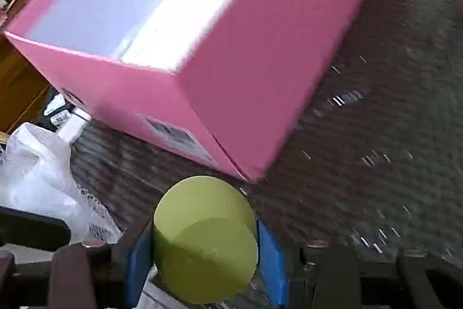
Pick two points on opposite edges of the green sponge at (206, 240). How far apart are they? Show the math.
True size ≈ 4.2 cm
Edge pixels: (206, 175), (206, 303)
Size in the image = 303 - 175 = 128 px
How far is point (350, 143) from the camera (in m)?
0.265
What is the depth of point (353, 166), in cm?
25.4
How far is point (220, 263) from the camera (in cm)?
13.1
